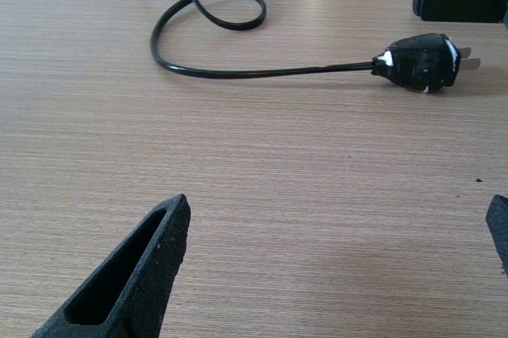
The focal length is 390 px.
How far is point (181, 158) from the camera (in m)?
0.196
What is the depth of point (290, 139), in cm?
20.4
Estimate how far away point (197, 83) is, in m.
0.238
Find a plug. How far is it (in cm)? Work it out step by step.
Position in the image: (421, 62)
Edge pixels: (419, 35), (431, 91)
Apparent span = √((431 − 419)² + (91 − 35)²) = 57 px
Actual span ≈ 3.2 cm
Distance from the camera = focal length × actual span / apparent span = 390 × 3.2 / 57 = 21.9 cm
